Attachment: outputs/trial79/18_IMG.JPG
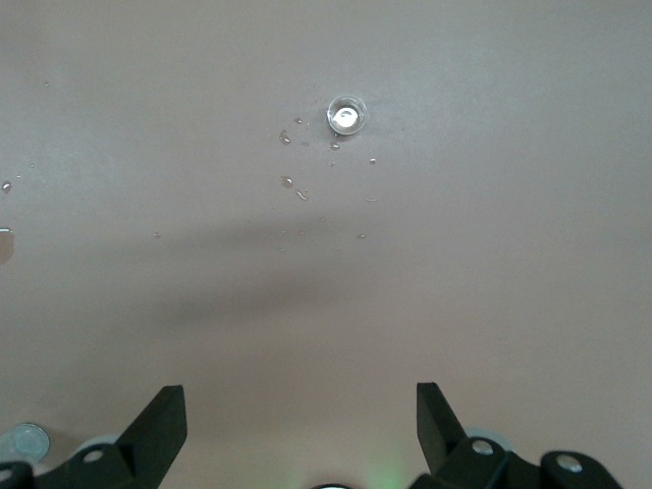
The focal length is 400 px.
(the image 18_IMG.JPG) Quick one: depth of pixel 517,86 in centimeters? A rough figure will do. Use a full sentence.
In camera coordinates, pixel 517,86 has a depth of 55 centimetres.
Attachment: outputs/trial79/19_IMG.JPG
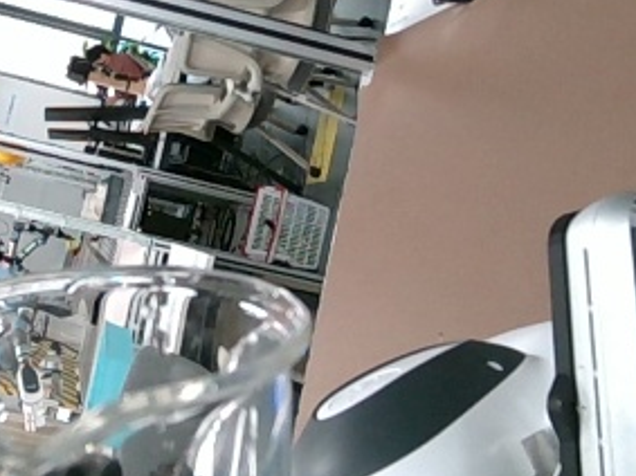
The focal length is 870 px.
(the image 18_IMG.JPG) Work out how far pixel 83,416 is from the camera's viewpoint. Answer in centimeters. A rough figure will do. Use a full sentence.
From the look of it, pixel 83,416 is 67 centimetres from the camera.
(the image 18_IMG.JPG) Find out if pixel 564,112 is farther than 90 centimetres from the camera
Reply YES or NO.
NO
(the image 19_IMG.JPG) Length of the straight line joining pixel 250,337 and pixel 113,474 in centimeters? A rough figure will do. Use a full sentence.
The segment joining pixel 250,337 and pixel 113,474 has a length of 4 centimetres.
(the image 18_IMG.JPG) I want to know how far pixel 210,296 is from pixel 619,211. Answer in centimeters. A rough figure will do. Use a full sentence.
Pixel 619,211 lies at a distance from pixel 210,296 of about 63 centimetres.
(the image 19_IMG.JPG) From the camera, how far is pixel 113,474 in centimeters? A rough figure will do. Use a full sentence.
The estimated depth of pixel 113,474 from the camera is 10 centimetres.
